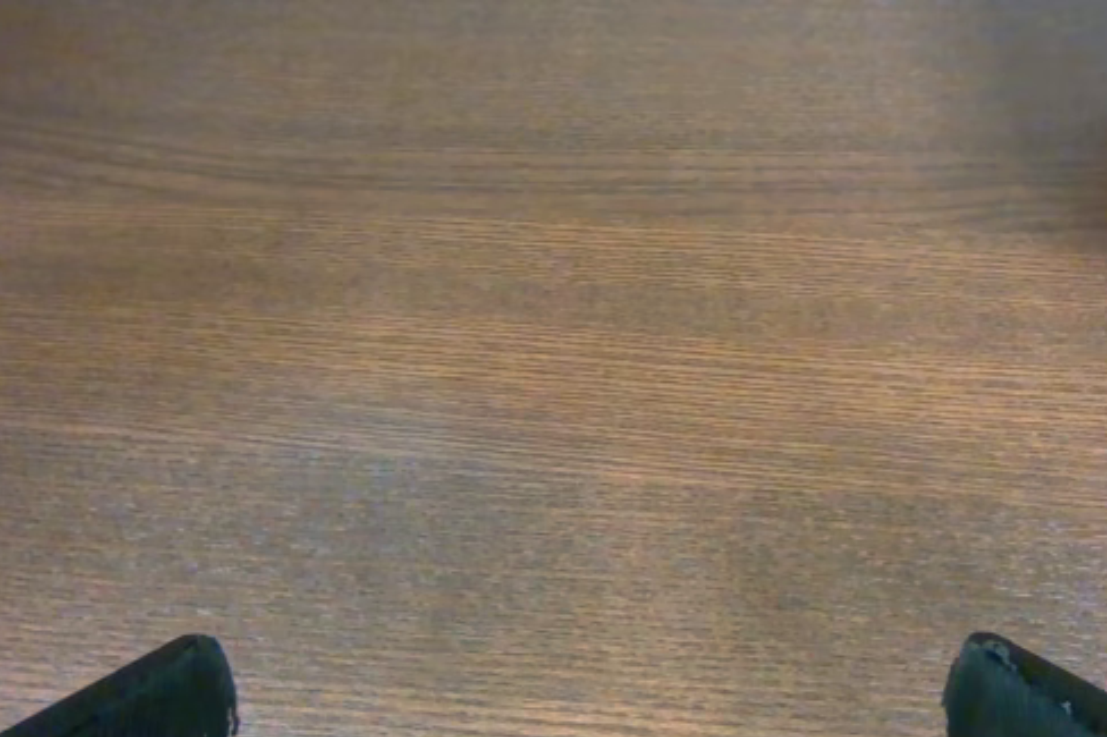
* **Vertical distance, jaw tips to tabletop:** 101 mm
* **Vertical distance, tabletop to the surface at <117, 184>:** 0 mm
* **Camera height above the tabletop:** 201 mm
